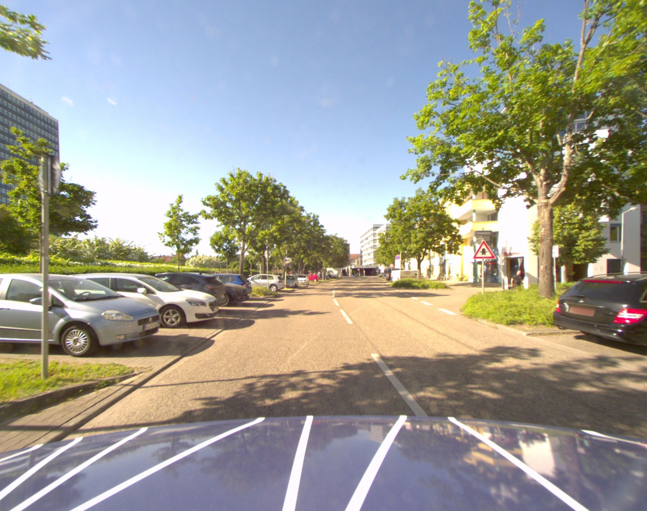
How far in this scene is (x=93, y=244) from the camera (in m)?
36.8

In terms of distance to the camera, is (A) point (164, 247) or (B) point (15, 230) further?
(B) point (15, 230)

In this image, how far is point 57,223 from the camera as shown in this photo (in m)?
8.95

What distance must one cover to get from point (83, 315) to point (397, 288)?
2453cm

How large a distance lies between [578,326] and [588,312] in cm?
32

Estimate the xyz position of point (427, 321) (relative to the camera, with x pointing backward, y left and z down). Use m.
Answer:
(-9.20, -3.42, 2.19)

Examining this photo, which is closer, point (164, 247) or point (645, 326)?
point (645, 326)

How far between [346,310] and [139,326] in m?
7.71

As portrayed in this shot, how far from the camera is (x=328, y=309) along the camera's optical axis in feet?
38.0

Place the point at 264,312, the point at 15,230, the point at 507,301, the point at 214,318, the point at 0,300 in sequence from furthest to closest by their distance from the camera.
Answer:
the point at 15,230, the point at 264,312, the point at 507,301, the point at 214,318, the point at 0,300

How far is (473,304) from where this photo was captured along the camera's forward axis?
10197mm

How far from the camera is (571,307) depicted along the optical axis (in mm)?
5883

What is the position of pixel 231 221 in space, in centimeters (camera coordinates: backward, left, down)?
(-1805, 611, -217)

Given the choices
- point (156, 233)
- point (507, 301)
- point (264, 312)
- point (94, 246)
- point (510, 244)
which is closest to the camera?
point (507, 301)

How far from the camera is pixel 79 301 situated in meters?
5.15

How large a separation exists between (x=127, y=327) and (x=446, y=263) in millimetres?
48663

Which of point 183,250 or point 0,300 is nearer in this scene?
point 0,300

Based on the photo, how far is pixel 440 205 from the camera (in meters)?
32.7

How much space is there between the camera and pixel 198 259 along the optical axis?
77.0 meters

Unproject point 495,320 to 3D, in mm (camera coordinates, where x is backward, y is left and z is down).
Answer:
(-8121, -4947, 1898)

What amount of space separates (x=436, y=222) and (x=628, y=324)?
25.9 m

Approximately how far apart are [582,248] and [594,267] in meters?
9.85

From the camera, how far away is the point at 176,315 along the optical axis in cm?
731
